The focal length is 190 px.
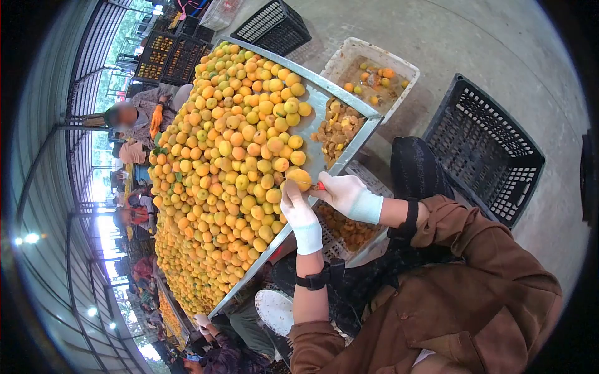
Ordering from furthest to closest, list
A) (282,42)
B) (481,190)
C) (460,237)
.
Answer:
(282,42), (481,190), (460,237)

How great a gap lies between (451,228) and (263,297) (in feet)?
2.993

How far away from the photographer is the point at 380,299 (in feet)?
1.244

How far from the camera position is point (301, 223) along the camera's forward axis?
1.120ft

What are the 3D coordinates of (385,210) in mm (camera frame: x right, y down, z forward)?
(154, 61, 336)

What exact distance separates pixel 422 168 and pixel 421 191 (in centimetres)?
4.7

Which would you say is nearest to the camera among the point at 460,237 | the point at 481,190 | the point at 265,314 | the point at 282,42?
the point at 460,237

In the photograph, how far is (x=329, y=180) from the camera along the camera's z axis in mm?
360

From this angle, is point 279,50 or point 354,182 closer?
point 354,182

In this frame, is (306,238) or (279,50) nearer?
(306,238)

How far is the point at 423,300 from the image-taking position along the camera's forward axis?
0.751ft

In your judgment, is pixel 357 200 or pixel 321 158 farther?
pixel 321 158

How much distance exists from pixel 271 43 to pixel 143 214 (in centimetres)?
184.0

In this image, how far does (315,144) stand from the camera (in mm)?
541

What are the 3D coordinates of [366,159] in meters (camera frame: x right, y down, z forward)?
(0.292, -0.084, 0.853)

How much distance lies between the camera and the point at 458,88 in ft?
1.433

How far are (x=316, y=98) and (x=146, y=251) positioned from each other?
337.8 centimetres

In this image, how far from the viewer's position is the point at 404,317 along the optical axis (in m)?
0.221

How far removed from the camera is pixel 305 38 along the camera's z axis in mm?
946

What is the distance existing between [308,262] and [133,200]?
1878mm

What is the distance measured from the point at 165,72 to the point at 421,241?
1817mm

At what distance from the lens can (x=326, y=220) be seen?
3.017 feet

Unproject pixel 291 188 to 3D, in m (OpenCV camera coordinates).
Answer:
(-0.022, 0.019, 0.351)
